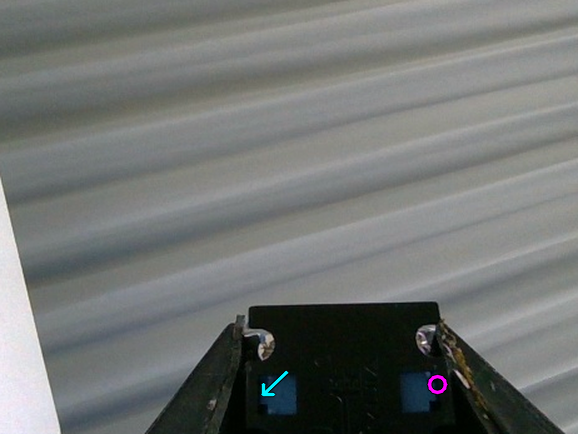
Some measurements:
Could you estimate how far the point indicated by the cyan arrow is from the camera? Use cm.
8cm.
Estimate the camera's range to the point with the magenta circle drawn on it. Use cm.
8cm.
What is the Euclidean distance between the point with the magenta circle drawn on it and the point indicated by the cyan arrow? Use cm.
3cm.
